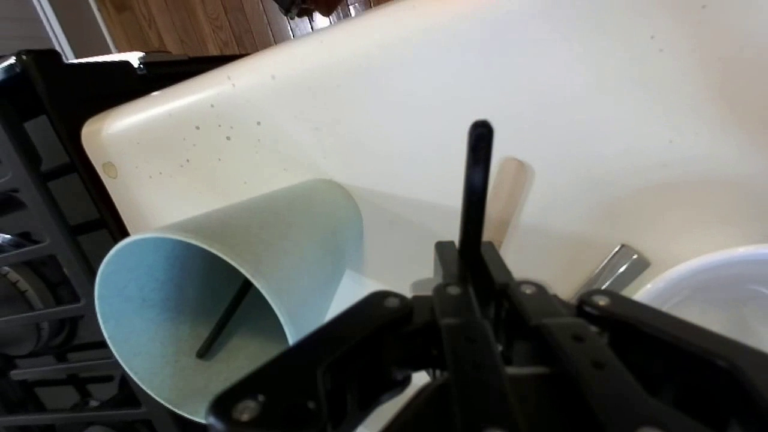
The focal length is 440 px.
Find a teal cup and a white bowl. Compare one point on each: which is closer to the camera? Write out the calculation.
Teal cup: pixel (281, 239), depth ≈ 18.1 cm
White bowl: pixel (710, 291), depth ≈ 22.2 cm
Compare the depths: 18.1 < 22.2
Answer: teal cup
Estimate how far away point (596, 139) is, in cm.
22.1
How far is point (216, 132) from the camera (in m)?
0.282
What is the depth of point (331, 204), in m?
0.243
